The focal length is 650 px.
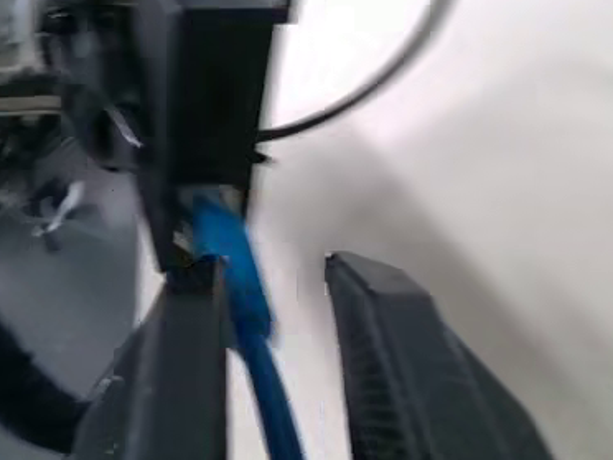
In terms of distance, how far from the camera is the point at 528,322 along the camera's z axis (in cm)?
20.8

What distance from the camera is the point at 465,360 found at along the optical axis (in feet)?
0.244

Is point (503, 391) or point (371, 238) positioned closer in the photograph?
point (503, 391)

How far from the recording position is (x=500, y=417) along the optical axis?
2.68 inches

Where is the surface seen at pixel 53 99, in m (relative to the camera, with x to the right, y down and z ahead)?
(-0.075, -0.039, 0.183)

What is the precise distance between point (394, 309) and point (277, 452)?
0.027m

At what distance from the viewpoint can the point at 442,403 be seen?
66 mm

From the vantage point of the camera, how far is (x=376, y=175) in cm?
29.6

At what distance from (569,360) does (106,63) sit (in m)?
0.147

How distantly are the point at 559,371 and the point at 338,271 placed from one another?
122 mm

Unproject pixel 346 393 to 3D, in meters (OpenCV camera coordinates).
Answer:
(0.005, 0.020, 0.081)

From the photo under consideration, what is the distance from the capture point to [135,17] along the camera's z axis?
0.131 meters

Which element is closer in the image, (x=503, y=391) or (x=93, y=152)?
(x=503, y=391)

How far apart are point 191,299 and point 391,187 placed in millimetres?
215

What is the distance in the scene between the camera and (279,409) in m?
0.094

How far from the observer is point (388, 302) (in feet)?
0.260
